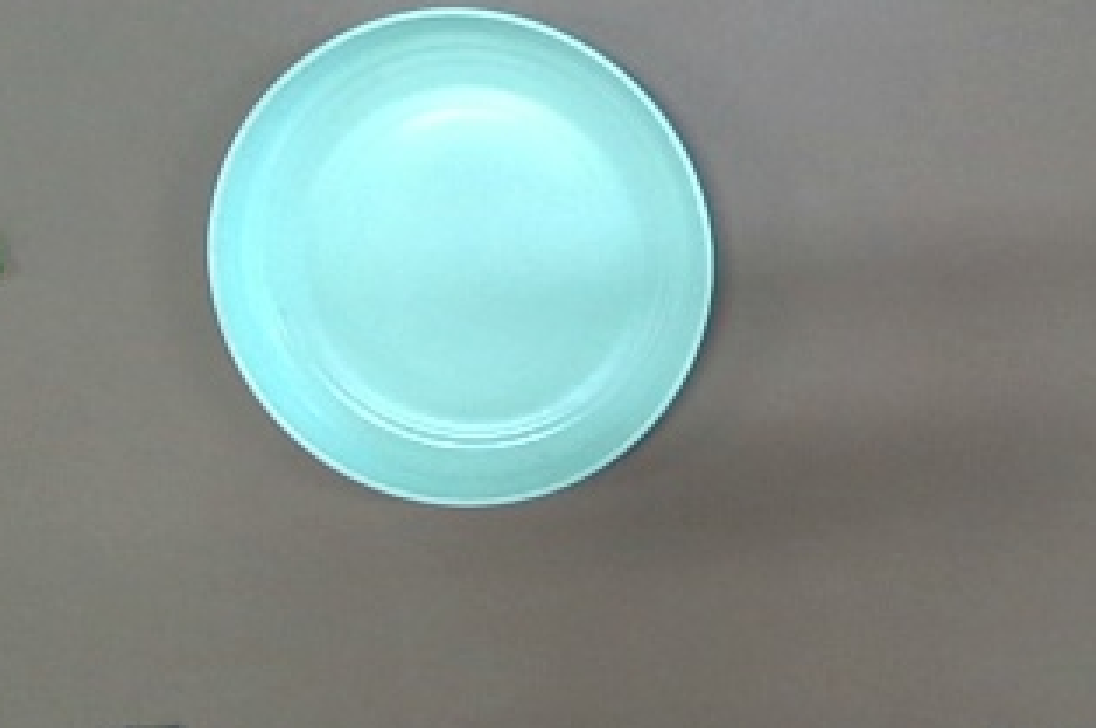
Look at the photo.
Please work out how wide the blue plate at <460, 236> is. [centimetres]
19.9 centimetres.
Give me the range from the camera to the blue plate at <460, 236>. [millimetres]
552 millimetres.
